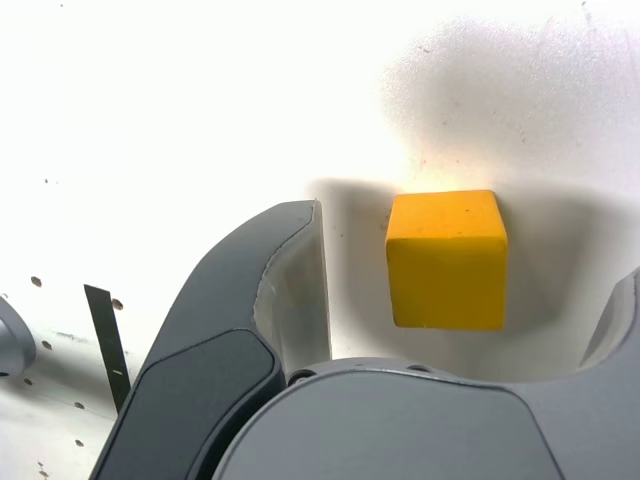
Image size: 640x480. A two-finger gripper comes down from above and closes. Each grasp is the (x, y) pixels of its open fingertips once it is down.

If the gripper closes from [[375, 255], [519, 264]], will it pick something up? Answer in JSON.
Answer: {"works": true}

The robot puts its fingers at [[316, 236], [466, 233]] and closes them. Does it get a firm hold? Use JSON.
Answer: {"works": false, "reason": "finger_hits_object"}

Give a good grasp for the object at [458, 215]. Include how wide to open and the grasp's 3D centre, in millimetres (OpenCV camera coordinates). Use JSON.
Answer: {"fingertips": [[368, 245], [528, 245]], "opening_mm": 63, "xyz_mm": [52, 2, 160]}

